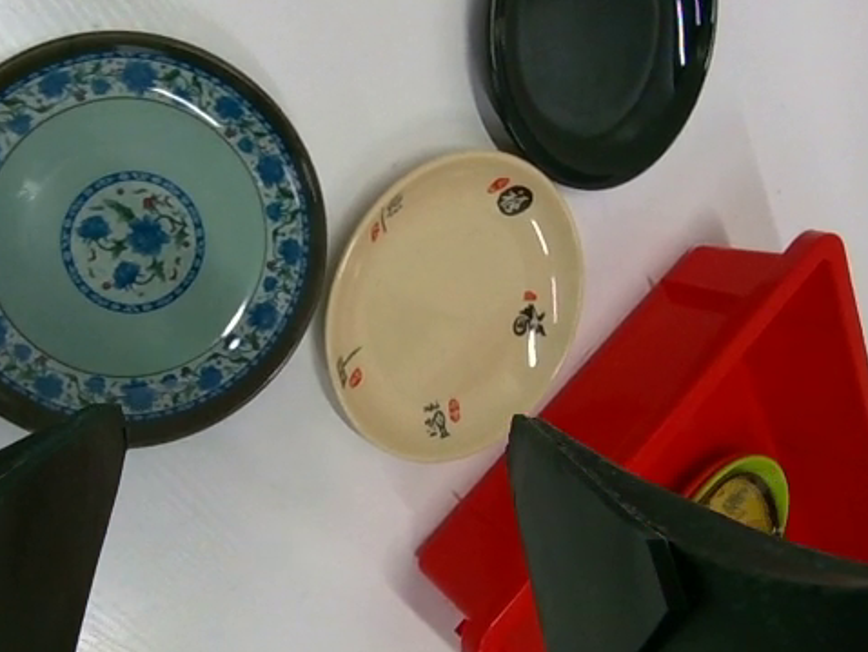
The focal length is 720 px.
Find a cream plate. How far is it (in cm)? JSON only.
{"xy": [454, 306], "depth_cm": 34.9}
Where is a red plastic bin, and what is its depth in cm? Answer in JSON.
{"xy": [752, 327], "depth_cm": 35.1}
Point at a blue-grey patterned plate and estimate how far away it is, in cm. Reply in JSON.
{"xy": [115, 237], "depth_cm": 26.3}
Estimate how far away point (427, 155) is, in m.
0.32
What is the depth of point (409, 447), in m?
0.35
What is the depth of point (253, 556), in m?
0.34
